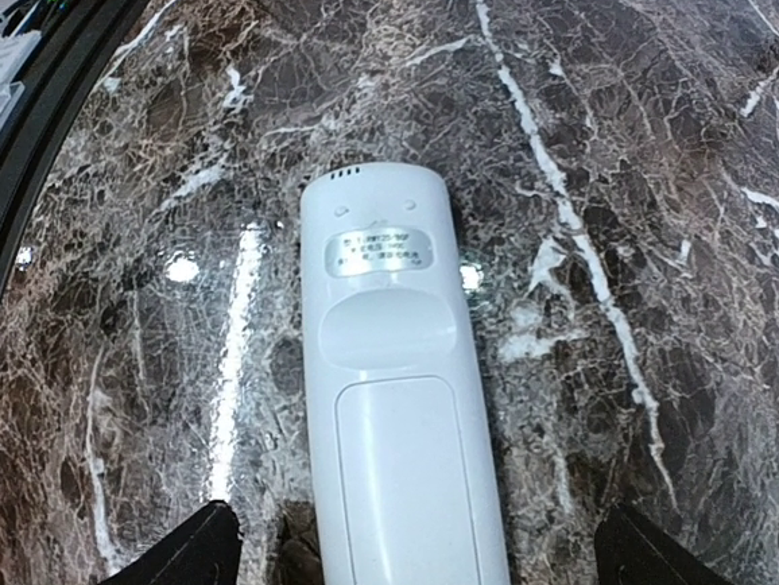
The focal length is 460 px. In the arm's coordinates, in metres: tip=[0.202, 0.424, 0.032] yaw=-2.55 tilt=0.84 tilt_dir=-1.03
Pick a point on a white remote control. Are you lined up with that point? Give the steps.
White remote control: pixel (402, 467)
Where the gripper would land if lowered vertically: (420, 533)
Error right in the picture ≈ -0.004 m
Error up in the picture ≈ 0.015 m
Picture right, in the arm's axes = (cos(yaw), sin(yaw)) = (cos(-2.55), sin(-2.55)) = (-0.830, -0.558)
Picture up, in the arm's axes = (-sin(yaw), cos(yaw)) = (0.558, -0.830)
Move = error right × picture right + error up × picture up = -0.004 × (-0.830, -0.558) + 0.015 × (0.558, -0.830) = (0.012, -0.010) m
New position = tip + move = (0.202, 0.424) + (0.012, -0.010) = (0.214, 0.414) m
Length of the move = √(0.012² + (-0.010)²) = 0.016 m
Lined up (within 0.02 m)? 0.016 < 0.02, so yes
